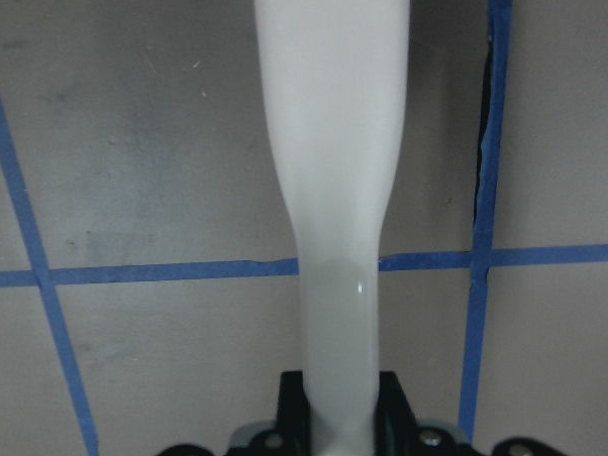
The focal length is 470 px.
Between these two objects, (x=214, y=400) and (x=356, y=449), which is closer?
(x=356, y=449)

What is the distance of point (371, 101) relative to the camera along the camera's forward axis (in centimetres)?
12.8

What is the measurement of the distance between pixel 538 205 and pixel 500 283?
4.6cm

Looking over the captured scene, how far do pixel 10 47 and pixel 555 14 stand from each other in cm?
24.3

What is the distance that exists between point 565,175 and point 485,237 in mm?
47

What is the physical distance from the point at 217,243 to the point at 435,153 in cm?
11.9

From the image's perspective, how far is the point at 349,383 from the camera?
13.8cm

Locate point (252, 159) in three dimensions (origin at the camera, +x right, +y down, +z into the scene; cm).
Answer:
(-2.5, -3.3, 23.0)

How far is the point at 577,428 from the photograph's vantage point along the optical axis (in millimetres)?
282

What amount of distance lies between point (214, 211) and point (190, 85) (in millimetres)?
62

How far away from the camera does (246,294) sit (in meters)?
0.258

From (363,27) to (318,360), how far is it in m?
0.093

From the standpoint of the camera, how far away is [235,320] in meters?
0.264

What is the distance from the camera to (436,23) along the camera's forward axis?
7.90 inches

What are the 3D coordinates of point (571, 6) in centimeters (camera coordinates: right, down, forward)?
(11.3, -9.4, 19.8)

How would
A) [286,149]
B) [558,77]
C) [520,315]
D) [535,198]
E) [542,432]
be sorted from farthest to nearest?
[542,432] → [520,315] → [535,198] → [558,77] → [286,149]

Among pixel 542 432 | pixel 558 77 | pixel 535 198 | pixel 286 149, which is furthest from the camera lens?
pixel 542 432

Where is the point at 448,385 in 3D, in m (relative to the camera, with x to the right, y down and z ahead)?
(0.085, 0.093, 0.274)

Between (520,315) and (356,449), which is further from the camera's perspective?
(520,315)

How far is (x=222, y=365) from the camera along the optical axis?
0.906ft

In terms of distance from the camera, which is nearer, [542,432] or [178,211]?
[178,211]

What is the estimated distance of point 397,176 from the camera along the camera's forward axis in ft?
0.748

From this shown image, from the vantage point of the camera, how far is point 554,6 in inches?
7.81
